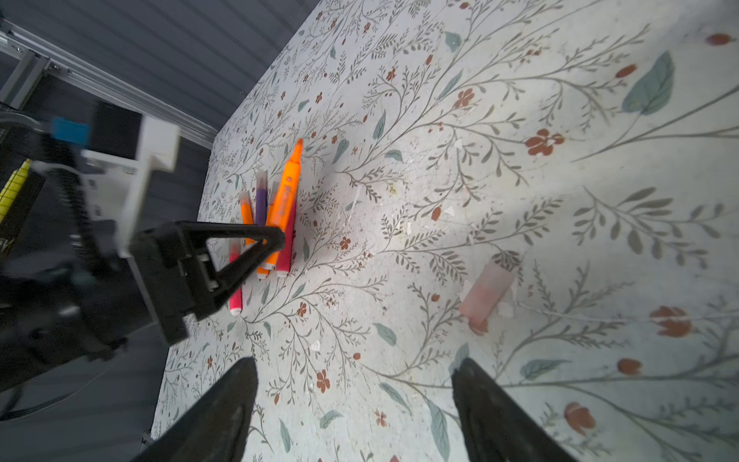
distance between the surface at [532, 354] and the surface at [467, 65] (m) = 0.21
farther from lens, the surface at [184, 383] or the surface at [532, 354] = surface at [184, 383]
true distance the surface at [184, 383] to the surface at [323, 299] (m) = 0.39
depth order the surface at [473, 332] vs the surface at [323, 299] - farther = surface at [323, 299]
sensor-to-surface at [313, 127] distance (m) = 0.38
the surface at [467, 65] camera distance (m) = 0.22
the surface at [473, 332] ↔ the surface at [98, 137] distance (m) = 0.26
the surface at [98, 137] depth (m) = 0.16
